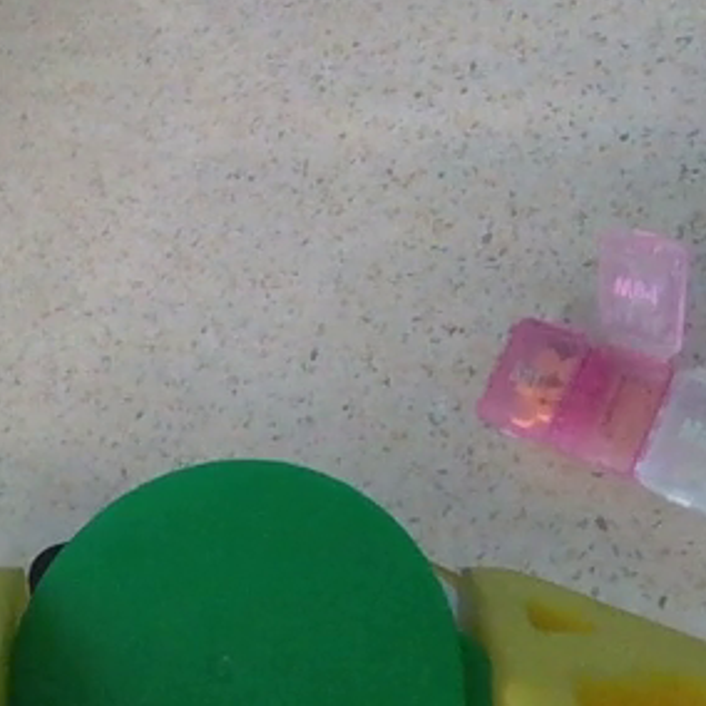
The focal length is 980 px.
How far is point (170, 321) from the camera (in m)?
0.467
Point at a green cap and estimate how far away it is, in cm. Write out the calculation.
Pixel: (242, 662)
Edges: (13, 657), (468, 657)
Apparent size = 468 - 13 = 455 px
Physical size ≈ 3.7 cm
Depth = focal length × physical size / apparent size = 980 × 3.7 / 455 = 8.0 cm
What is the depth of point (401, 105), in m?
0.435
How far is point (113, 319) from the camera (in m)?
0.491
